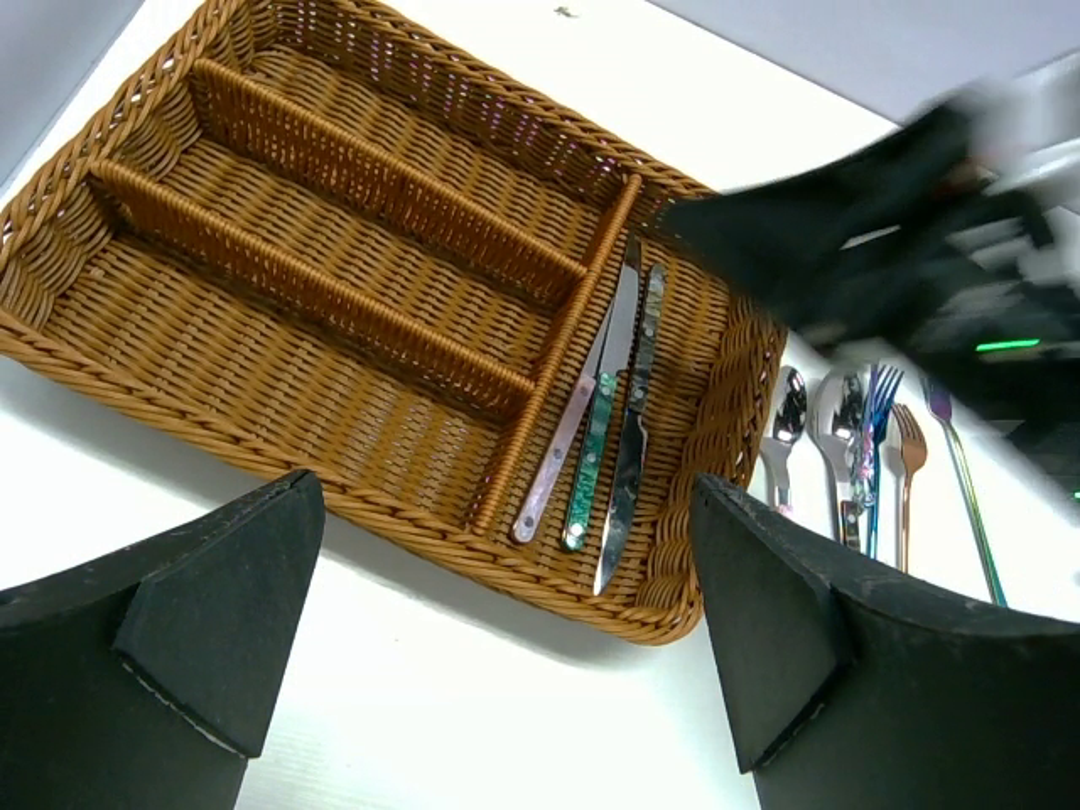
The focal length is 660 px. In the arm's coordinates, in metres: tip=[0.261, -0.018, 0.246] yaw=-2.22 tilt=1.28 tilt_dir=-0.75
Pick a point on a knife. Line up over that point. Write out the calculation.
Knife: at (635, 437)
Spot straight below the gripper: (385, 594)
Error right in the image ≈ 0.145 m
Error up in the image ≈ 0.099 m
Image right, in the arm's axes = (cos(yaw), sin(yaw)) = (cos(-2.22), sin(-2.22)) = (-0.605, -0.797)
Image up, in the arm's axes = (-sin(yaw), cos(yaw)) = (0.797, -0.605)
Move = error right × image right + error up × image up = 0.145 × (-0.605, -0.797) + 0.099 × (0.797, -0.605) = (-0.009, -0.175) m
Target = tip + move = (0.261, -0.018) + (-0.009, -0.175) = (0.252, -0.193) m
Distance to move = √((-0.009)² + (-0.175)²) = 0.175 m
Lined up before moving (within 0.02 m)? 0.175 ≥ 0.02, so no
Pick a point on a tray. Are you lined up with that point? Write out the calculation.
Tray: at (324, 248)
Spot straight below the gripper: (385, 594)
Error right in the image ≈ -0.055 m
Error up in the image ≈ 0.202 m
Image right, in the arm's axes = (cos(yaw), sin(yaw)) = (cos(-2.22), sin(-2.22)) = (-0.605, -0.797)
Image up, in the arm's axes = (-sin(yaw), cos(yaw)) = (0.797, -0.605)
Move = error right × image right + error up × image up = -0.055 × (-0.605, -0.797) + 0.202 × (0.797, -0.605) = (0.194, -0.078) m
Target = tip + move = (0.261, -0.018) + (0.194, -0.078) = (0.455, -0.096) m
Distance to move = √(0.194² + (-0.078)²) = 0.209 m
Lined up (within 0.02 m)? 0.209 ≥ 0.02, so no
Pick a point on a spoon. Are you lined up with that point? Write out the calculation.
Spoon: at (788, 395)
Spot straight below the gripper: (385, 594)
Error right in the image ≈ 0.258 m
Error up in the image ≈ 0.138 m
Image right, in the arm's axes = (cos(yaw), sin(yaw)) = (cos(-2.22), sin(-2.22)) = (-0.605, -0.797)
Image up, in the arm's axes = (-sin(yaw), cos(yaw)) = (0.797, -0.605)
Move = error right × image right + error up × image up = 0.258 × (-0.605, -0.797) + 0.138 × (0.797, -0.605) = (-0.046, -0.289) m
Target = tip + move = (0.261, -0.018) + (-0.046, -0.289) = (0.215, -0.307) m
Distance to move = √((-0.046)² + (-0.289)²) = 0.293 m
Lined up (within 0.02 m)? 0.293 ≥ 0.02, so no
